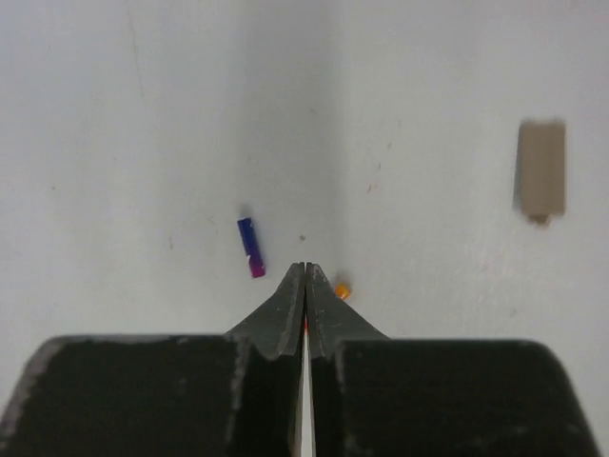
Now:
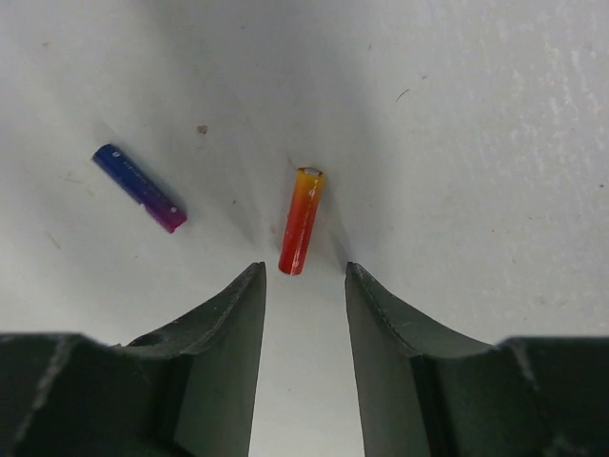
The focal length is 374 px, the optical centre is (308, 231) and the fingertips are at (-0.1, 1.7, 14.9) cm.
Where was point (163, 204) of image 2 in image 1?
[259, 261]
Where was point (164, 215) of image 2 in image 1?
[255, 267]
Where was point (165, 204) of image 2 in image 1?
[260, 262]
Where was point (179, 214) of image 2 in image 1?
[263, 270]
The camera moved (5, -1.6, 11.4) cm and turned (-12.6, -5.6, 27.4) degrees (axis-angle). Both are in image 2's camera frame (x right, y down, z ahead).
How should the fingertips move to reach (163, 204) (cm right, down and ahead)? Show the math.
In image 1: (259, 261)
Lens distortion: small
Corrected for the turn = (259, 261) rotated by (12.6, 5.6, -27.4) degrees = (294, 192)
Parallax in x = 294 - 163 = 131 px
Pixels from centre = 294 - 308 = -14 px
Depth = (focal length × move right - pixels from centre × move ahead) / parallax = (374 × 5 - (-14) × 11.4) / 131 = (1870 - (-159.6)) / 131 = 2029.6 / 131 = 15.5 cm
Right of the camera = (x - centre x) × depth / focal length = (163 - 308) × 15.5 / 374 = -6.0 cm
Down from the camera = (y - centre y) × depth / focal length = (204 - 231) × 15.5 / 374 = -1.1 cm
From the fingertips = (right, down, depth) - fingertips = (-6.0, -1.1, 15.5) - (-0.1, 1.7, 14.9) = (-5.9, -2.8, 0.6) cm
Between the fingers? no
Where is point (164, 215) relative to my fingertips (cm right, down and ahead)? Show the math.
In image 1: (255, 267)
Lens distortion: small
Corrected for the turn = (255, 267) rotated by (12.6, 5.6, -27.4) degrees = (294, 199)
Parallax in x = 294 - 164 = 130 px
Pixels from centre = 294 - 308 = -14 px
Depth = (focal length × move right - pixels from centre × move ahead) / parallax = (374 × 5 - (-14) × 11.4) / 130 = (1870 - (-159.6)) / 130 = 2029.6 / 130 = 15.6 cm
Right of the camera = (x - centre x) × depth / focal length = (164 - 308) × 15.6 / 374 = -6.0 cm
Down from the camera = (y - centre y) × depth / focal length = (215 - 231) × 15.6 / 374 = -0.7 cm
From the fingertips = (right, down, depth) - fingertips = (-6.0, -0.7, 15.6) - (-0.1, 1.7, 14.9) = (-5.9, -2.4, 0.7) cm
Between the fingers? no
